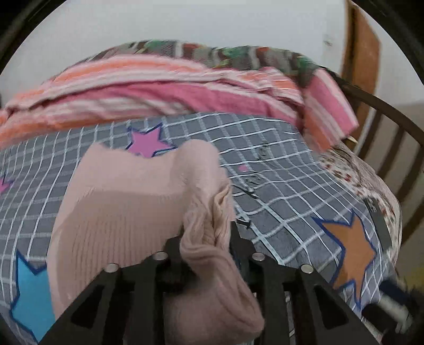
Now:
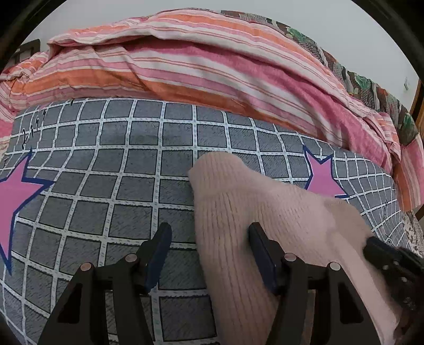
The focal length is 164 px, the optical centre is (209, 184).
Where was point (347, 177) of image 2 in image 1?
[185, 134]
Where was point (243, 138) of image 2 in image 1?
[91, 137]
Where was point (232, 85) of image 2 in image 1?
[87, 110]
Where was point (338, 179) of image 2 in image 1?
[168, 139]
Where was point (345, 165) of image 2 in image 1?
[182, 126]
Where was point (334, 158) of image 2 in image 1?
[165, 125]
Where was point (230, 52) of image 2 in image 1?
[84, 91]
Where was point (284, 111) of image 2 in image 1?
[121, 111]
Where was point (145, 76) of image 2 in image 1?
[51, 121]
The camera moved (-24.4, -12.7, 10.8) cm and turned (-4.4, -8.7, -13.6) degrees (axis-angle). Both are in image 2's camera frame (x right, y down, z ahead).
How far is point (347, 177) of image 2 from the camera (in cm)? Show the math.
Match in image 1: (185, 134)
Lens distortion: too large to triangulate
Depth by eye ≈ 23.7 cm
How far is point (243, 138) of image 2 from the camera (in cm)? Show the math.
Match in image 1: (91, 137)
Lens distortion: too large to triangulate
Depth by eye ≈ 20.8 cm
